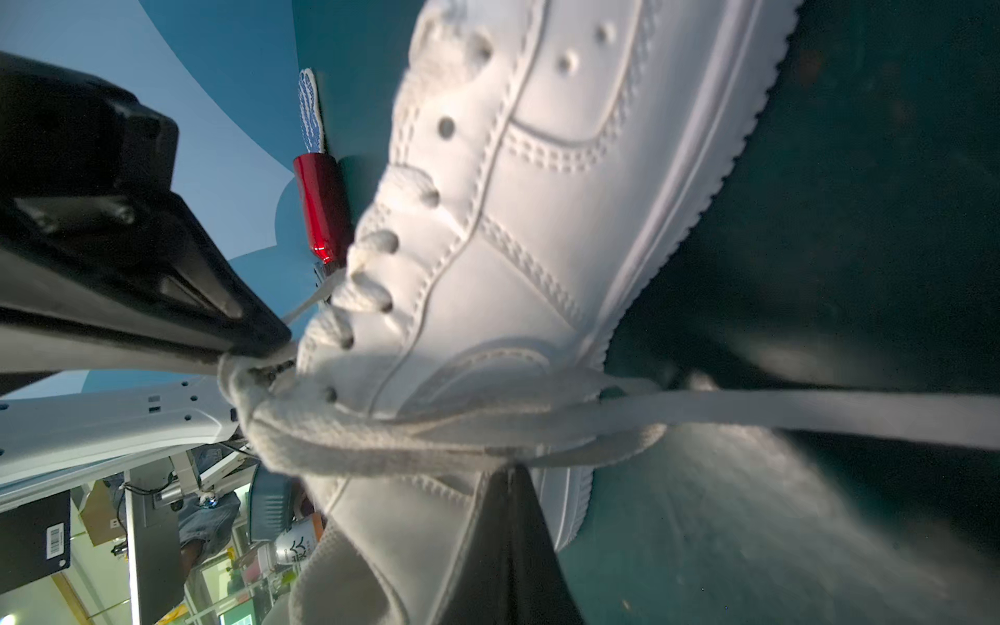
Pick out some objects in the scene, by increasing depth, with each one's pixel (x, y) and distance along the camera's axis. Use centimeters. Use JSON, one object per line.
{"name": "white sneaker", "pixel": [547, 159], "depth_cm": 6.6}
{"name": "red cylindrical object", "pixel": [323, 196], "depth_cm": 40.4}
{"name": "white bottle", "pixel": [295, 545], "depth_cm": 65.7}
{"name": "computer monitor", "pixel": [157, 578], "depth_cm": 76.1}

